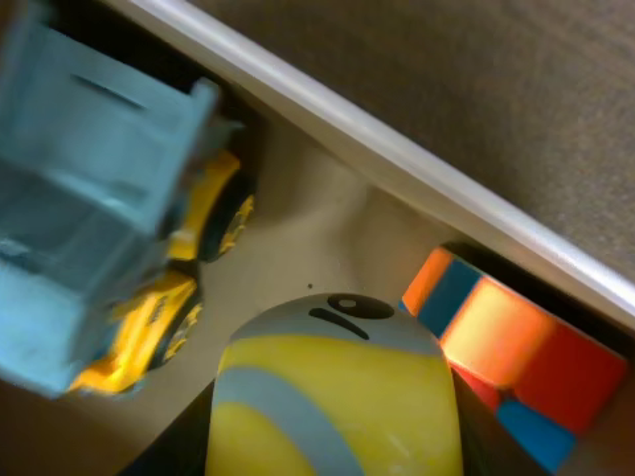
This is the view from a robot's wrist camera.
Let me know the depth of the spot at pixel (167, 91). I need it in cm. I'd estimate 9.7 cm.
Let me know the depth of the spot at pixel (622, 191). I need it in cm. I'd estimate 16.2 cm.
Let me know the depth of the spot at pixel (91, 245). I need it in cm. I'd estimate 9.6 cm.
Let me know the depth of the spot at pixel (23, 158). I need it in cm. I'd estimate 9.9 cm.
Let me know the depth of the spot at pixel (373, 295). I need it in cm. I'd estimate 16.7 cm.
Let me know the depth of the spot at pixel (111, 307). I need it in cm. I'd estimate 10.1 cm.
